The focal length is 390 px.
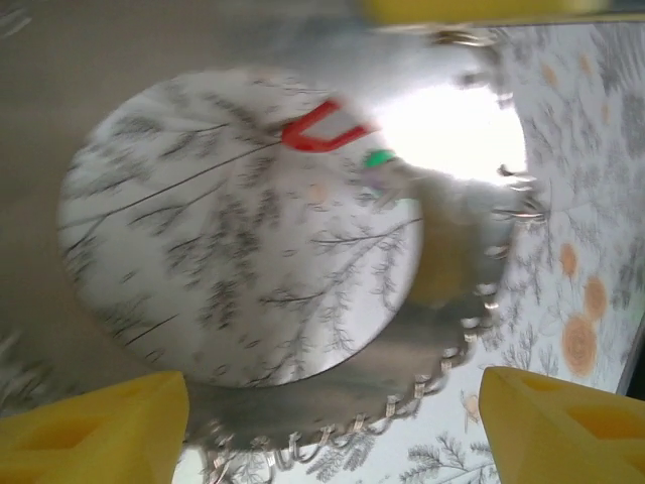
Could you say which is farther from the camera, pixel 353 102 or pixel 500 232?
pixel 500 232

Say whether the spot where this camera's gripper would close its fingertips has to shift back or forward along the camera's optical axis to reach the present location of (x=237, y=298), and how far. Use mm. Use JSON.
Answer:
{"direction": "forward", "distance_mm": 51}

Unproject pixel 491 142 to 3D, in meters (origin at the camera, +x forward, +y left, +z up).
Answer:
(0.235, -0.100, 0.060)

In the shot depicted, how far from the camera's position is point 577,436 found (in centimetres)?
6.1

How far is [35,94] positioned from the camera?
12.1 centimetres

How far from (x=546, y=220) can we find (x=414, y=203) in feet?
0.378

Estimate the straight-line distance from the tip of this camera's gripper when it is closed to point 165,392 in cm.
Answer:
3.8

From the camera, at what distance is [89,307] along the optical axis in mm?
121

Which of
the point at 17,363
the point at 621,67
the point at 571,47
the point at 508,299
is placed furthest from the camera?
the point at 621,67

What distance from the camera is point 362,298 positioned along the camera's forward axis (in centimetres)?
17.2

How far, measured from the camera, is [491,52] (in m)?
0.248

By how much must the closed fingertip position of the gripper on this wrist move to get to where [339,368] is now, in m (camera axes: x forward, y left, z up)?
(0.068, -0.004, -0.018)

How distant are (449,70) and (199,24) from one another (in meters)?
0.142

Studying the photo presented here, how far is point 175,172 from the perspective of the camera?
140mm

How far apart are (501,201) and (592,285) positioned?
0.105m

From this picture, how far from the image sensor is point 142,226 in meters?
0.132

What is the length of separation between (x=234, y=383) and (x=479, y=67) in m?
0.226

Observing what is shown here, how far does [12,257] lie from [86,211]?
0.077 ft

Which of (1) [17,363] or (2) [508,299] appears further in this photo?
(2) [508,299]

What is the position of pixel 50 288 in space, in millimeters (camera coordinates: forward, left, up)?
(117, 83, -14)

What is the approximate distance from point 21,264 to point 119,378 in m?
0.044

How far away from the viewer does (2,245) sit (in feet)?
0.368

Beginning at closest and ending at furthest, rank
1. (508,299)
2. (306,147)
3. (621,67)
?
(306,147) < (508,299) < (621,67)

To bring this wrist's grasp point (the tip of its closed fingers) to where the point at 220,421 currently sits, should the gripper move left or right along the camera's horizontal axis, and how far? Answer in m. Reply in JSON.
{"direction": "left", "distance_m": 0.039}

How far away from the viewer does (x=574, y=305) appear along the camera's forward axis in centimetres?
25.7

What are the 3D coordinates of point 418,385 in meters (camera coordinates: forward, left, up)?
(0.182, -0.043, -0.066)
